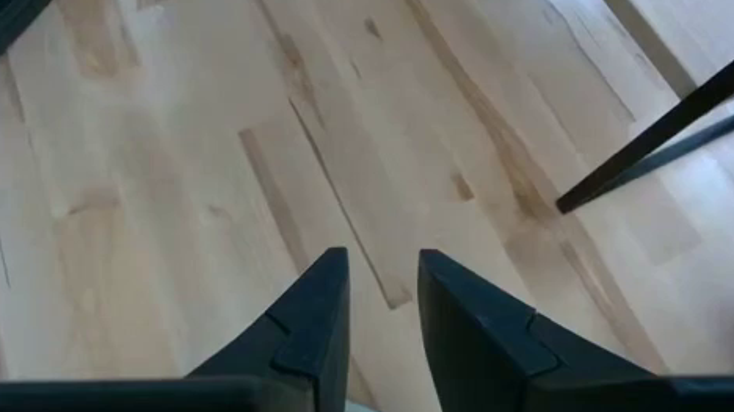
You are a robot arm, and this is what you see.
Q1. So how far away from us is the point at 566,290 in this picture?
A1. The camera is separated from the point at 566,290 by 344 mm.

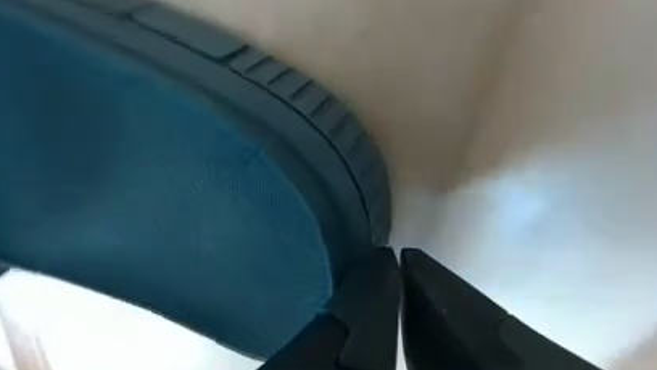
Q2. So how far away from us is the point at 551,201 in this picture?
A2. The camera is separated from the point at 551,201 by 104 mm.

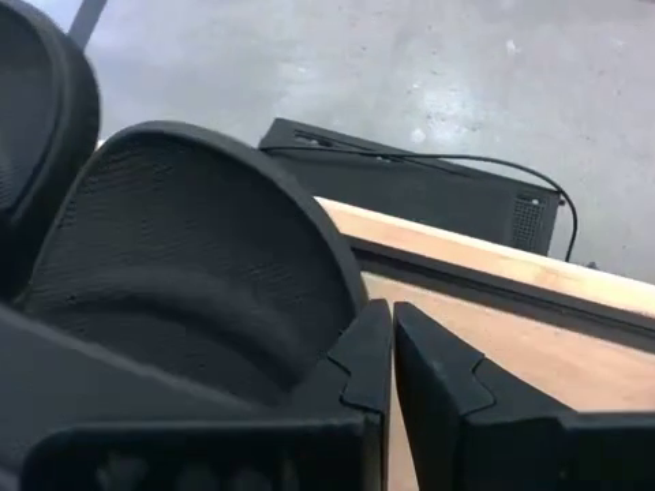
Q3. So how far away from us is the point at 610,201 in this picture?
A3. The camera is separated from the point at 610,201 by 948 mm.

